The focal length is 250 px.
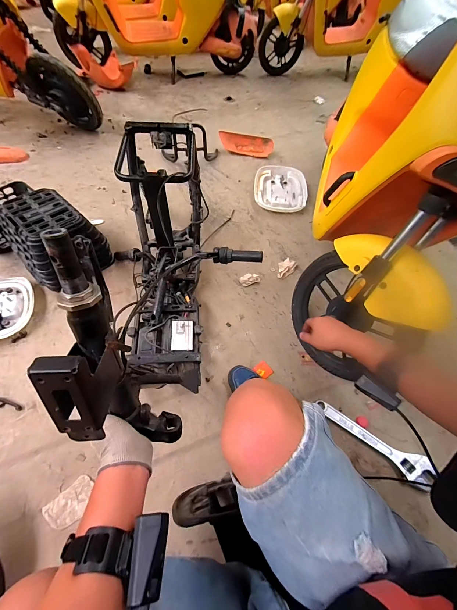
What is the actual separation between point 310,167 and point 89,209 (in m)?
1.307

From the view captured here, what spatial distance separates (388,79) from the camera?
0.856 m

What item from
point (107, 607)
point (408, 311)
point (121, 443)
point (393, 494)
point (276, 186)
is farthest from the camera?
point (276, 186)

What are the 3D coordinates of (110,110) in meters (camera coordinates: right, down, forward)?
(-0.908, -1.503, 1.968)

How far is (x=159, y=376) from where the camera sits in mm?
506

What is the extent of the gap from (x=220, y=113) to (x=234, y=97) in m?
0.384

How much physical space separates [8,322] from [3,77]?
1.557 m

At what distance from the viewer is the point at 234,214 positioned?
1.323m

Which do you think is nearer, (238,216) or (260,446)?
(260,446)

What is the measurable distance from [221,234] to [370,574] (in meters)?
1.155

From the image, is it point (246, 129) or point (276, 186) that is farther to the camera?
point (246, 129)

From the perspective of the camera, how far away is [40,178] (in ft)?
4.687

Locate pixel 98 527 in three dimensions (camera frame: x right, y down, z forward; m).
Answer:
(-0.145, 0.249, 0.284)

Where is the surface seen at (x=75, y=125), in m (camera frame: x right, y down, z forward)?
(-1.052, -1.233, 1.758)

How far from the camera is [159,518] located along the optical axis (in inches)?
11.36

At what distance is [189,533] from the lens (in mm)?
633

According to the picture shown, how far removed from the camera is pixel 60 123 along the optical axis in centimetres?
178.1

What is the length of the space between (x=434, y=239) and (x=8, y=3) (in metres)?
2.214

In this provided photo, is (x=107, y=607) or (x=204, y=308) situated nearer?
(x=107, y=607)

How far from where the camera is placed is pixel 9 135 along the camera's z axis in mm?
1666

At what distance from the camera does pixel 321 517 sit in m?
0.284

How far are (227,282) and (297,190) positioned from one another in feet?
2.536

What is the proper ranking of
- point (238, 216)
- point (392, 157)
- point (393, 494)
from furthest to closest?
point (238, 216) > point (393, 494) > point (392, 157)
